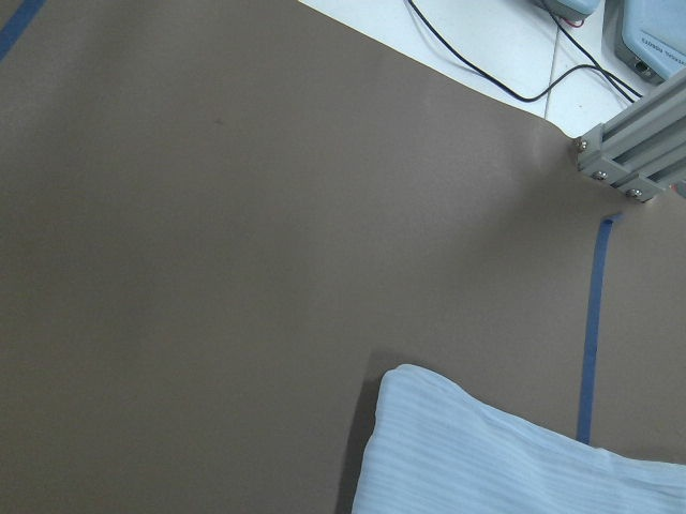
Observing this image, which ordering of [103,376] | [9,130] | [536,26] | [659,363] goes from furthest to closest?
[536,26] > [659,363] > [9,130] > [103,376]

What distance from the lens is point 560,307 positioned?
0.333 metres

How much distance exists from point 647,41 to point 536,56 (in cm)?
15.8

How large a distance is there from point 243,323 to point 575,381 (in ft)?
0.697

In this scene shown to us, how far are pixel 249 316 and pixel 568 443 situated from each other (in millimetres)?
207

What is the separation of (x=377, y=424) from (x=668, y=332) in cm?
23.7

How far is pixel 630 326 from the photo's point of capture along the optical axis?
1.142ft

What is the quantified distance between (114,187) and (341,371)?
15.7 cm

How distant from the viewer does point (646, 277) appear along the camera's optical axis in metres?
0.367

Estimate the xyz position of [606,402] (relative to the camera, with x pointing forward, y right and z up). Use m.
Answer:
(0.321, 0.169, -0.092)

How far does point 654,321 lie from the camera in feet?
1.168

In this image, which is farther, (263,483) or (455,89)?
(455,89)

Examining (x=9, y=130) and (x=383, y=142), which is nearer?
(x=9, y=130)

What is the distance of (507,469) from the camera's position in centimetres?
28.5

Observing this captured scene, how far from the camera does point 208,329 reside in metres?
0.257

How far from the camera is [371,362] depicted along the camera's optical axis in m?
0.280

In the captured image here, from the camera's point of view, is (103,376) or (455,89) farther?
(455,89)

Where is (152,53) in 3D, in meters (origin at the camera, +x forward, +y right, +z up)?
(0.298, -0.114, 0.124)

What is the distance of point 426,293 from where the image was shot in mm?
305

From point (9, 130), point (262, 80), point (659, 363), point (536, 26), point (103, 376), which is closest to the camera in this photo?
point (103, 376)

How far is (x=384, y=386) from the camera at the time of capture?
0.272 metres

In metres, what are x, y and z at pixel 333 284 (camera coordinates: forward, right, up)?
(0.288, -0.006, -0.014)

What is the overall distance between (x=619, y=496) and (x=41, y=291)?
344mm
